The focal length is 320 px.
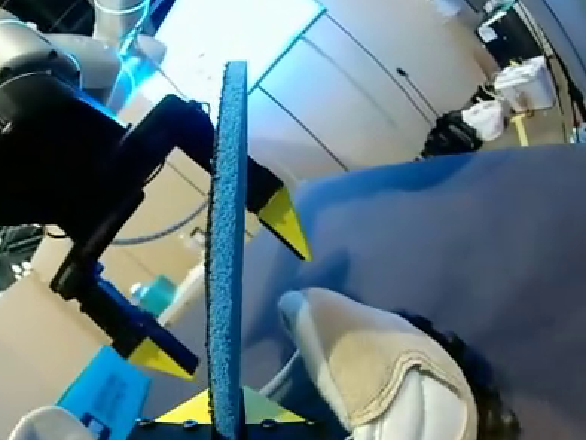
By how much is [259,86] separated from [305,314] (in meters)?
2.117

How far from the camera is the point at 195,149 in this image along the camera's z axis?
0.160 metres

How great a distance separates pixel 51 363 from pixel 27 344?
25.4 centimetres

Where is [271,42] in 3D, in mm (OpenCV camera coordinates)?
(-64, -899, 1405)

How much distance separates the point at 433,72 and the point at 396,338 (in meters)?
2.641

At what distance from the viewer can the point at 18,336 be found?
159.9 centimetres

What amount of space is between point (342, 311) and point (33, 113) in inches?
5.02

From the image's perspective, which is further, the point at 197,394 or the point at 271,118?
the point at 271,118

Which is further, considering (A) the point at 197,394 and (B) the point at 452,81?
(B) the point at 452,81

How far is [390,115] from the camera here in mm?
2176

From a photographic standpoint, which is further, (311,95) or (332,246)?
(311,95)

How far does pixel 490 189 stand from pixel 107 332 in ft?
1.056

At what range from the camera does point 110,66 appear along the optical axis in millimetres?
258

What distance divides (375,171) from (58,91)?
50.4 cm

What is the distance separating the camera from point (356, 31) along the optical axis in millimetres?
2037

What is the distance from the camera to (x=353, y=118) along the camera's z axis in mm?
2117

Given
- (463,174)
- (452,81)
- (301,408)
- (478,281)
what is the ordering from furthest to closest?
(452,81), (463,174), (301,408), (478,281)

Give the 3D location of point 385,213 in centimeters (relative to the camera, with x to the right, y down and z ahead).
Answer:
(11.9, -1.1, 39.0)

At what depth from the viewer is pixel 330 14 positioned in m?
1.996

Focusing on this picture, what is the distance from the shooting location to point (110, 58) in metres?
0.259

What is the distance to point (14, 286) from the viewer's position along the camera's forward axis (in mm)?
1889

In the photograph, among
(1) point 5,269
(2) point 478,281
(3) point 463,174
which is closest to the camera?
(2) point 478,281

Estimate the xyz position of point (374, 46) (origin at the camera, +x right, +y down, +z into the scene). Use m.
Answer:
(0.660, -1.309, 2.068)
